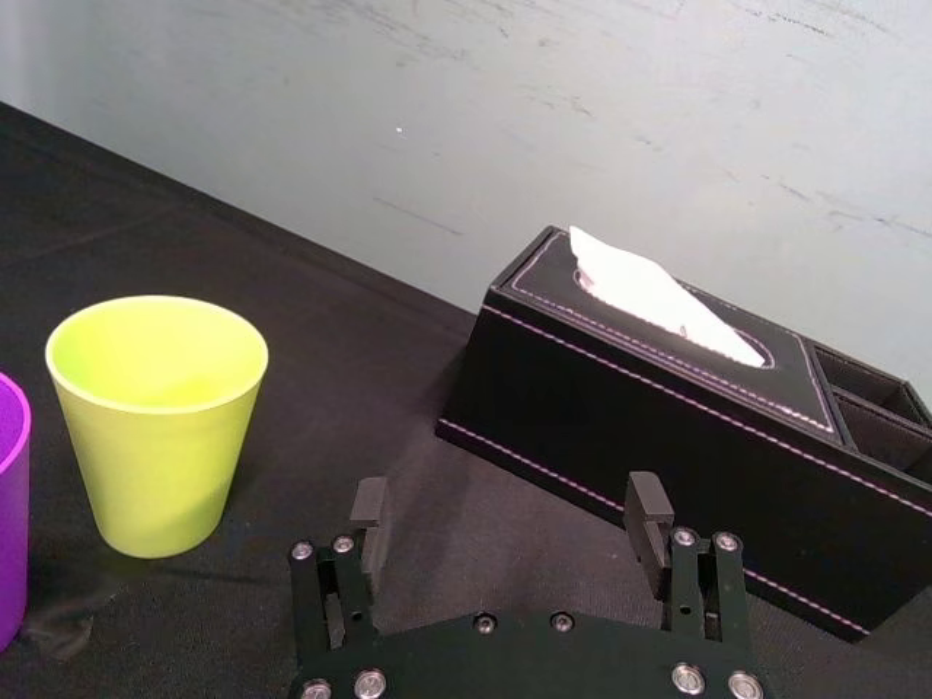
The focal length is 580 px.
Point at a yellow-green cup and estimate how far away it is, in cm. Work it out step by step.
Pixel: (156, 374)
Edges: (138, 296), (211, 531)
Size in the image = √((211 - 138)² + (531 - 296)²) = 246 px
True size ≈ 9.2 cm
Distance = focal length · true size / size in the image = 580 · 9.2 / 246 = 21.7 cm
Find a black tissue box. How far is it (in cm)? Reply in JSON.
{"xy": [801, 455], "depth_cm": 24.9}
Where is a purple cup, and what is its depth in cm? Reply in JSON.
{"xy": [15, 407], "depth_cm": 15.2}
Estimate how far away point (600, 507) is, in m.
0.299
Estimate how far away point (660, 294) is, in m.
0.299
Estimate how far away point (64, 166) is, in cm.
43.7
